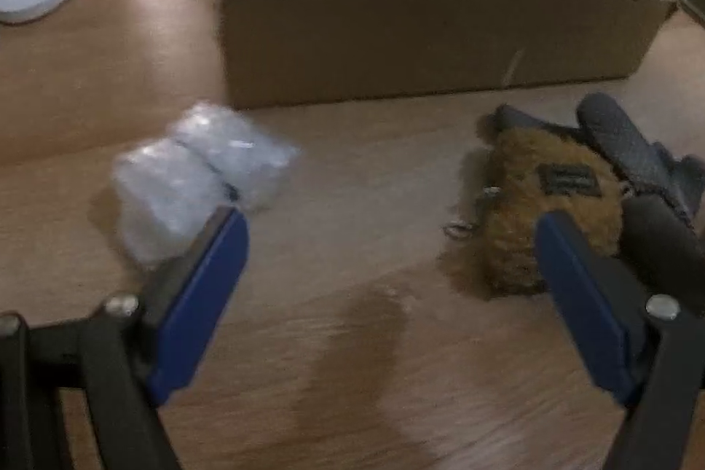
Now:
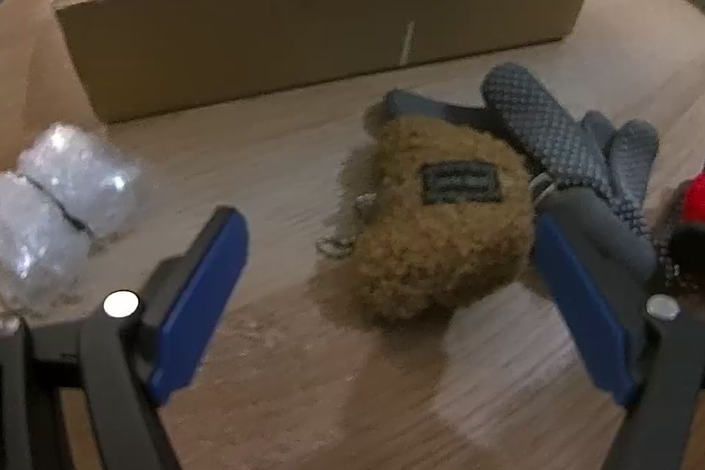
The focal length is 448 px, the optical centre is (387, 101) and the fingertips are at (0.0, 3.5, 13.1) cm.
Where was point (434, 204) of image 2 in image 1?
[553, 194]
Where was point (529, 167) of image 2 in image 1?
[616, 174]
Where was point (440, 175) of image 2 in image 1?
[555, 174]
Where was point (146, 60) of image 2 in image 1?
[296, 55]
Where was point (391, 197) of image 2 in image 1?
[514, 189]
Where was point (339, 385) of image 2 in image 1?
[466, 345]
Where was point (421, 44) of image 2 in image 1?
[521, 70]
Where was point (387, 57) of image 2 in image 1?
[492, 78]
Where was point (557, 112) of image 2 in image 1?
[636, 135]
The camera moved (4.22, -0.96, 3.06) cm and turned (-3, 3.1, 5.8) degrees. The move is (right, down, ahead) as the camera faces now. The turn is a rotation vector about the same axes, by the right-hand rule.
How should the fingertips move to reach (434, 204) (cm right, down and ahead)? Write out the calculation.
In image 1: (553, 194)
Lens distortion: too large to triangulate
Estimated depth: about 13.2 cm
Right of the camera = (x - centre x) * depth / focal length = (434 - 387) * 13.2 / 448 = 1.4 cm
Down from the camera = (y - centre y) * depth / focal length = (204 - 101) * 13.2 / 448 = 3.0 cm
From the fingertips = (right, down, depth) - fingertips = (1.4, 3.0, 13.2) - (0.0, 3.5, 13.1) = (1.4, -0.5, 0.1) cm
Would closing now pinch that exact spot? yes
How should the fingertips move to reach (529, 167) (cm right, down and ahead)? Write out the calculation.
In image 1: (616, 174)
Lens distortion: too large to triangulate
Estimated depth: about 15.5 cm
Right of the camera: about 5.1 cm
Down from the camera: about 2.4 cm
From the fingertips = (right, down, depth) - fingertips = (5.1, 2.4, 15.5) - (0.0, 3.5, 13.1) = (5.1, -1.1, 2.4) cm
Would closing now pinch that exact spot? no
